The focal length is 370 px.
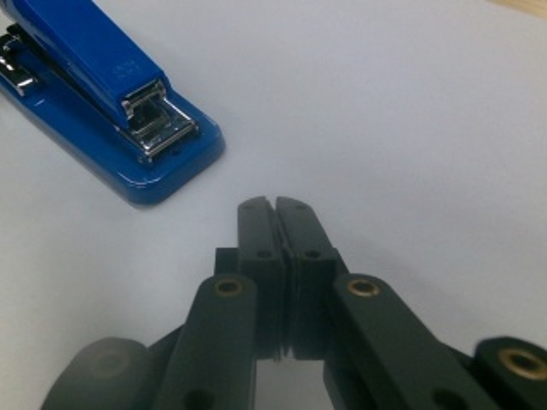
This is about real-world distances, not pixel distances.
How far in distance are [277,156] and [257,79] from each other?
0.178 feet

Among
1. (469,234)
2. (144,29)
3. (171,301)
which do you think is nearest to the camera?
(171,301)

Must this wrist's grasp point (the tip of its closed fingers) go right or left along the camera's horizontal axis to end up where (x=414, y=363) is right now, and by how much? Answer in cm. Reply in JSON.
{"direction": "right", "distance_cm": 2.1}

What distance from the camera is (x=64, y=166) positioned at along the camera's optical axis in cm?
15.2

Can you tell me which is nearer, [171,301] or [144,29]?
[171,301]

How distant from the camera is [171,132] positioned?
145 millimetres

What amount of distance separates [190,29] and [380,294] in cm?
20.1

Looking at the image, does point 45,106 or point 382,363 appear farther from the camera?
point 45,106

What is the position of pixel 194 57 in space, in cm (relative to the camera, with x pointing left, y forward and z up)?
(4.4, 20.1, 8.2)

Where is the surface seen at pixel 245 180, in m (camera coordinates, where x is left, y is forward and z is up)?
(0.012, 0.154, 0.010)

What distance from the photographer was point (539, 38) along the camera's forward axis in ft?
0.740

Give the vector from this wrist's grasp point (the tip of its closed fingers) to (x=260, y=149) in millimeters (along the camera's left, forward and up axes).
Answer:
(4, 52, 31)

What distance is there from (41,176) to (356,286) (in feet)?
0.456

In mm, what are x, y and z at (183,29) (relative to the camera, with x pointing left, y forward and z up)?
(53, 216, 104)

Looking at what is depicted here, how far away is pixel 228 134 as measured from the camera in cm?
16.9

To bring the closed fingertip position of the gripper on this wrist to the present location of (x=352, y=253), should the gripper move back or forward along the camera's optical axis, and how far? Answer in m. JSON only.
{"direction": "forward", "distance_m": 0.026}

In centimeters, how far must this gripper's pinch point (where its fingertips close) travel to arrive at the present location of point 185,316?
4.2

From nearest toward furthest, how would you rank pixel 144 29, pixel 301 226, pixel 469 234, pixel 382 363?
pixel 382 363
pixel 301 226
pixel 469 234
pixel 144 29

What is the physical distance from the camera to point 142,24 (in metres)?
0.217

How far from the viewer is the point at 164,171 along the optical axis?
0.463 ft

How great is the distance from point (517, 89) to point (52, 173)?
226mm

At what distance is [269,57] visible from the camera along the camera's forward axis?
0.204 metres

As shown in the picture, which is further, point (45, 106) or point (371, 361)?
point (45, 106)

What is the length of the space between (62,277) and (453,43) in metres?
0.232

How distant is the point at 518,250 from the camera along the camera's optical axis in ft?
0.472

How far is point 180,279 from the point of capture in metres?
0.127

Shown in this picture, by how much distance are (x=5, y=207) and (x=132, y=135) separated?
0.194 feet
